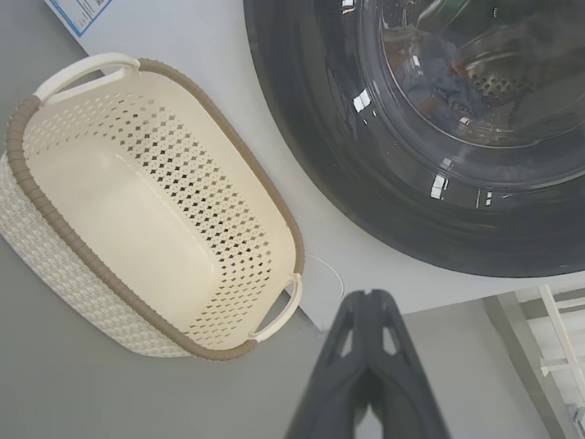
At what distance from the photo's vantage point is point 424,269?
1.657 ft

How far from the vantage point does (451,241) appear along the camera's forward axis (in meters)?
0.405

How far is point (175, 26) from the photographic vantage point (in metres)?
0.443

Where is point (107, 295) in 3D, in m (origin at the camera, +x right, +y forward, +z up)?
(-0.147, 0.362, -0.063)

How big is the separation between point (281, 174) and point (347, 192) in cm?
11.0

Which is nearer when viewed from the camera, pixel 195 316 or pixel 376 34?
pixel 376 34

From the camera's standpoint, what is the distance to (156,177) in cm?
54.5

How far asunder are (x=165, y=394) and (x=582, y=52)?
0.553 meters

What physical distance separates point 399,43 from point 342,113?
0.302 feet

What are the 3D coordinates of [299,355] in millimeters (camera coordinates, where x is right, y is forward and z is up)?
(13, 654, -220)

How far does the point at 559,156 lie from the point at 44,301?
518 mm

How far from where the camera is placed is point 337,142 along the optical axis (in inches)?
15.81

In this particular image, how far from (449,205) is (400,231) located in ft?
0.193

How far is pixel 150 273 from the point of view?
51.8 centimetres

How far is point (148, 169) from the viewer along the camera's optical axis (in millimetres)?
540

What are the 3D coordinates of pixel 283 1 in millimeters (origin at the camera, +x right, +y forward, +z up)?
(-7, 350, 184)

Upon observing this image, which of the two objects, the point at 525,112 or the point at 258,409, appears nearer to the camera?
the point at 525,112

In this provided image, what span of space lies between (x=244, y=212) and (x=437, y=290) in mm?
274

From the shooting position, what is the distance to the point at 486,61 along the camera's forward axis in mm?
366

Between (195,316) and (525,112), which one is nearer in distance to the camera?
(525,112)

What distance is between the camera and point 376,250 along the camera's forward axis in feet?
1.696
